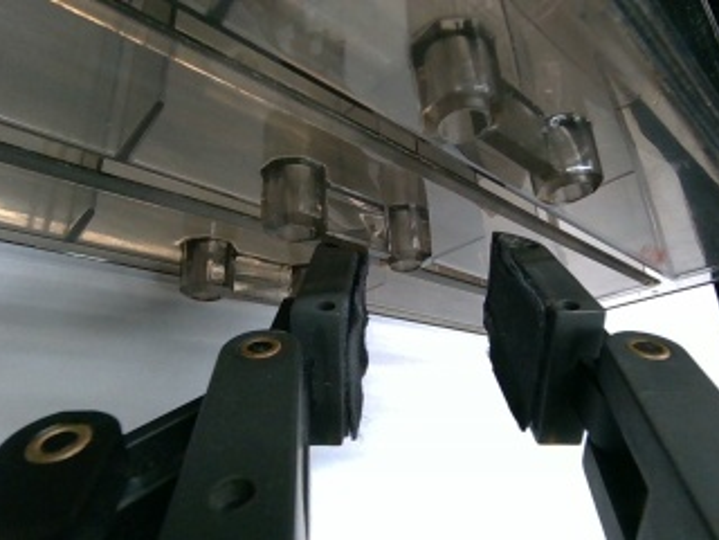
Comparing the spot at pixel <592, 511> with the spot at pixel <645, 113>, the object at greater depth is the spot at pixel <592, 511>.
Between the spot at pixel <592, 511> and the spot at pixel <340, 345>, the distance is 19.4 cm.
Measured from the camera, the spot at pixel <340, 345> is 7.3 cm away.
The spot at pixel <589, 37> lies at roughly 5.6 cm from the camera.
The distance from the spot at pixel <556, 367> to the spot at pixel <645, 113> is 4.0 cm.
